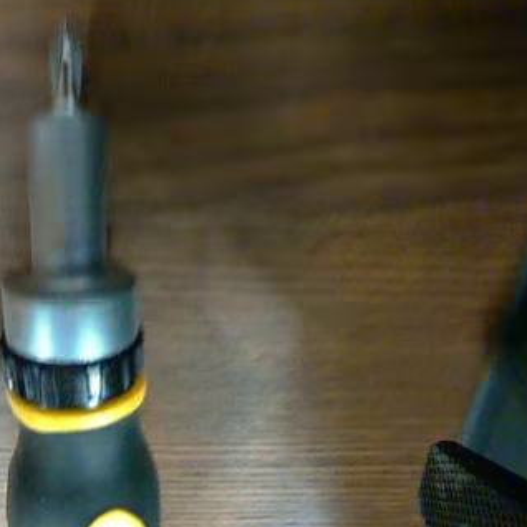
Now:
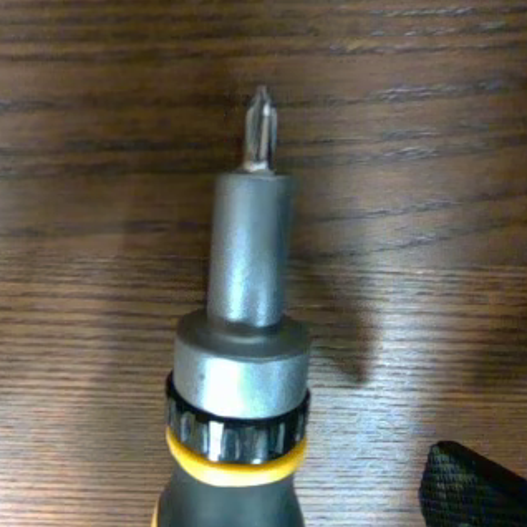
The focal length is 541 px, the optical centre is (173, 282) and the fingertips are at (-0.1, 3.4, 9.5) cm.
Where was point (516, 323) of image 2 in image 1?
[362, 274]
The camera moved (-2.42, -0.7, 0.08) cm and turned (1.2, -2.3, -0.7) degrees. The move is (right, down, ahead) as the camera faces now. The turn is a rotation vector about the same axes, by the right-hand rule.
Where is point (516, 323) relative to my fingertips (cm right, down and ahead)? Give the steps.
In image 1: (362, 274)
Lens distortion: small
Corrected for the turn = (362, 274) rotated by (-1.2, 2.3, 0.7) degrees = (387, 288)
Disparity in x = 387 - 516 = -129 px
Pixels from centre = 387 - 173 = 214 px
Depth = (focal length * move right - pixels from centre * move ahead) / disparity = (541 * (-2.42) - 214 * 0.08) / (-129) = (-1309.22 - 17.12) / (-129) = -1326.34 / (-129) = 10.3 cm
Right of the camera = (x - centre x) * depth / focal length = (516 - 173) * 10.3 / 541 = 6.5 cm
Down from the camera = (y - centre y) * depth / focal length = (323 - 282) * 10.3 / 541 = 0.8 cm
Offset = (right, down, depth) - fingertips = (6.5, 0.8, 10.3) - (-0.1, 3.4, 9.5) = (6.6, -2.6, 0.8) cm
Between the fingers? no
